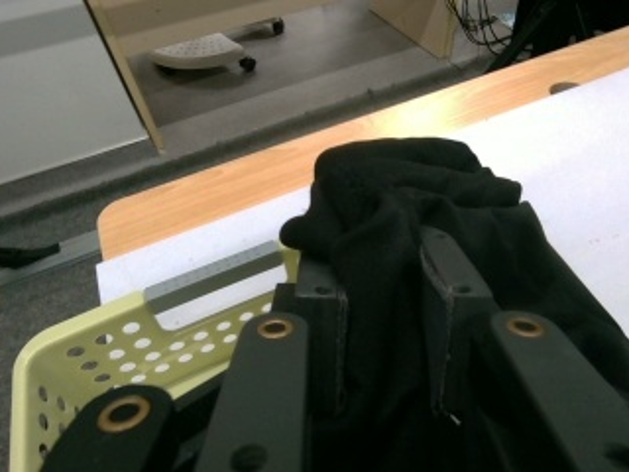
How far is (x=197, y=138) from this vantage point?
143.2 centimetres

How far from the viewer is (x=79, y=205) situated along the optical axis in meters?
1.272

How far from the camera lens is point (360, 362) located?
3.35 inches

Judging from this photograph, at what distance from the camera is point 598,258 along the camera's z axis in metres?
0.324

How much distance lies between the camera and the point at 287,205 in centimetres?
38.7

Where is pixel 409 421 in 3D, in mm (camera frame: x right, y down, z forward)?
(19, 37, 85)

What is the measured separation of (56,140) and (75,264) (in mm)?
379

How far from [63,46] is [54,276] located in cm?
58.6

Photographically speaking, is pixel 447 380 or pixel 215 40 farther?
pixel 215 40

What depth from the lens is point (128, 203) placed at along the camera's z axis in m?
0.429

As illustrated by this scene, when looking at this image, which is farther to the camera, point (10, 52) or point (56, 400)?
point (10, 52)

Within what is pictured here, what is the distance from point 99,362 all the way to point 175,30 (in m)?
1.191

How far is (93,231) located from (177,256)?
0.984 meters

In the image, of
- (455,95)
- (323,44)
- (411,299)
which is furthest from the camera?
(323,44)

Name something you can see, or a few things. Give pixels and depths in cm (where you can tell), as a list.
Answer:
- cloth [423,215]
- basket [109,345]: 23.9 cm

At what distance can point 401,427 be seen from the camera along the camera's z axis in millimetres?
85

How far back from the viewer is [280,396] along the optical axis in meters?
0.057

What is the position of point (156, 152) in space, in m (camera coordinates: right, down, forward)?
(-0.513, -0.272, 1.401)
